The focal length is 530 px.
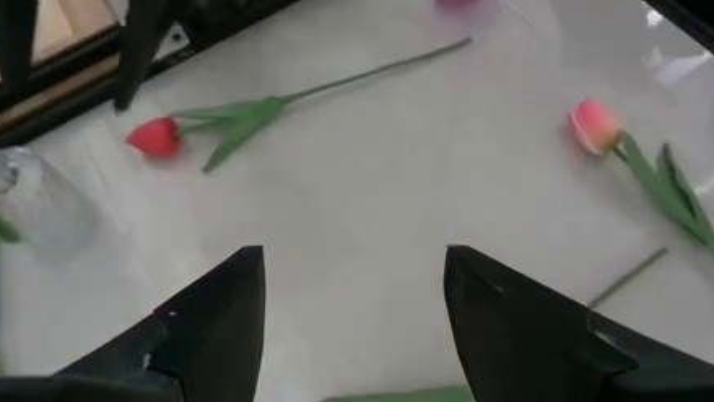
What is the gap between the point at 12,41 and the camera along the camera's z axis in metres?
0.242

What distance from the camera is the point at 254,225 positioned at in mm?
434

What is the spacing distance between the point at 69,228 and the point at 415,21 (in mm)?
371

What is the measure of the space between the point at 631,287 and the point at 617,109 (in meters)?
0.156

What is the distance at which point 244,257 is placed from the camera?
99mm

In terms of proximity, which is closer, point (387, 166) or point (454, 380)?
point (454, 380)

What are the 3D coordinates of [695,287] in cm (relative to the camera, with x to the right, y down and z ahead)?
(24.2, 6.2, 40.5)

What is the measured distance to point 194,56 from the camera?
0.514m

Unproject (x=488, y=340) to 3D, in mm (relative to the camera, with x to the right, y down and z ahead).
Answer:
(21, 23, 89)

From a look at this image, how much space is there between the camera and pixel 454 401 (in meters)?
0.366

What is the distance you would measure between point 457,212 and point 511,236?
1.75 inches

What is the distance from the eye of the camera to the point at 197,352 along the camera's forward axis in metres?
0.063

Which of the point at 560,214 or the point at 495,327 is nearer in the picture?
the point at 495,327

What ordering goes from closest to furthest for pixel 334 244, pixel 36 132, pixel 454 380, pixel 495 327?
pixel 495 327 < pixel 454 380 < pixel 334 244 < pixel 36 132

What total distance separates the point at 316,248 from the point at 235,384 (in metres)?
0.344

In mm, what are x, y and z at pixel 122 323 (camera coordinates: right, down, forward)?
(-185, 96, 403)

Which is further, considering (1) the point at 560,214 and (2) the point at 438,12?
(2) the point at 438,12

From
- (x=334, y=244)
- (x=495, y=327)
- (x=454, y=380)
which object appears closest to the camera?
(x=495, y=327)

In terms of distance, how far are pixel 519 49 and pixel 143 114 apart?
35.9 centimetres

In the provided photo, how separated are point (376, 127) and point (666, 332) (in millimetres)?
265

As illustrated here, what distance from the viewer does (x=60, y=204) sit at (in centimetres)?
39.4

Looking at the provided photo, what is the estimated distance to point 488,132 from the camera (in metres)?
0.465

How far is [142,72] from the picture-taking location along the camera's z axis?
256 millimetres
